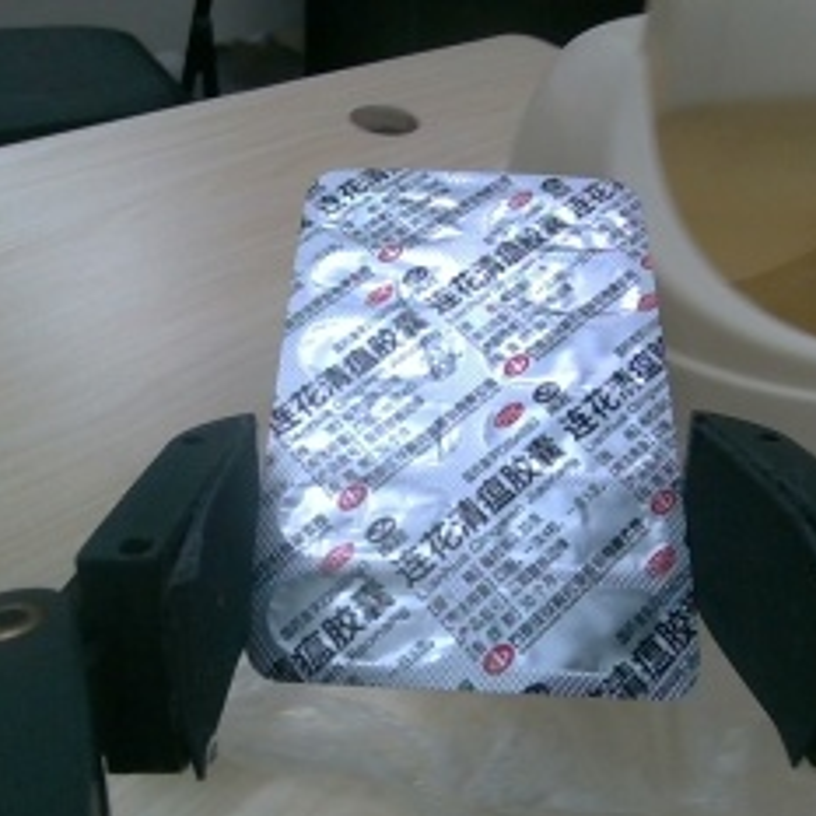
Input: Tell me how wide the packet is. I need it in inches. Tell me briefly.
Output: 2.1 in or so.
